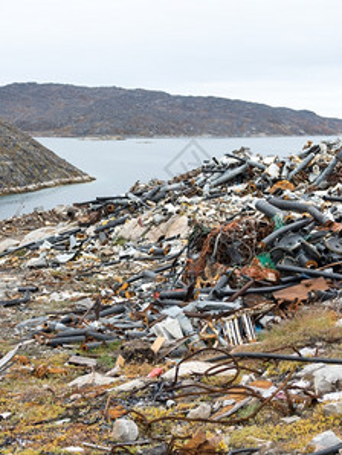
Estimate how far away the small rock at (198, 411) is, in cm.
523.0
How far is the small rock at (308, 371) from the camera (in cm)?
567.8
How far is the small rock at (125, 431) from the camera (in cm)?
491.8
